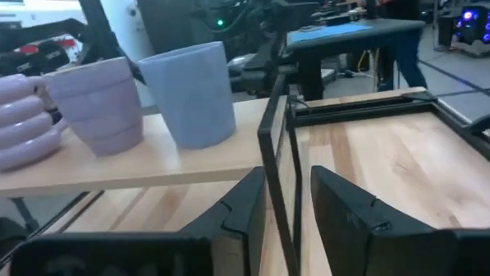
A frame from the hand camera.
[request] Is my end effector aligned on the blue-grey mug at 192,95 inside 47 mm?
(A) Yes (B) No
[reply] (B) No
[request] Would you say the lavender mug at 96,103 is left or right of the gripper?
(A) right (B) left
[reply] (B) left
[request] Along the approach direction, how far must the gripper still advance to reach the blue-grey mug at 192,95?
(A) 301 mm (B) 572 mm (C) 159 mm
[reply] (C) 159 mm
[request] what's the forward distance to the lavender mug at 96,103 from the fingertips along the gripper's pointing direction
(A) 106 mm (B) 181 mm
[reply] (B) 181 mm
